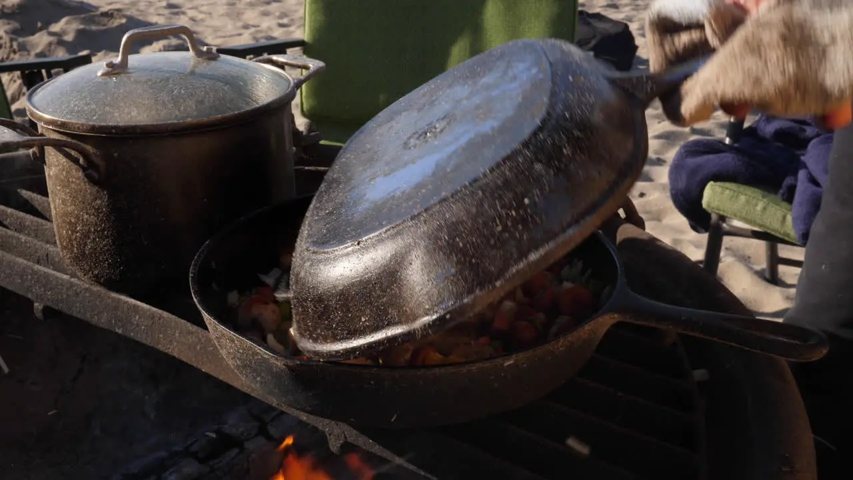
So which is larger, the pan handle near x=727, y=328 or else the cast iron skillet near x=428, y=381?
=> In real life, the cast iron skillet.
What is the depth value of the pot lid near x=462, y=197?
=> It's roughly 24.5 inches from the lens.
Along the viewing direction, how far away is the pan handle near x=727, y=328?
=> It's about 26.3 inches away.
